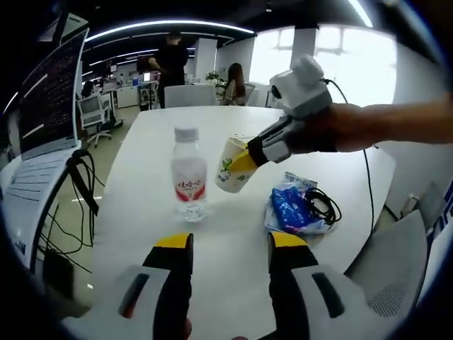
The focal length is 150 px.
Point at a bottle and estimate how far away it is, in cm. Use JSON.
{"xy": [189, 166], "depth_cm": 19.4}
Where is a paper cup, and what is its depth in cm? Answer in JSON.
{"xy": [228, 180], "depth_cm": 24.8}
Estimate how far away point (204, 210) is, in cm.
27.2
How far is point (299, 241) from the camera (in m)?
0.081
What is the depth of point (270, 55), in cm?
319.2
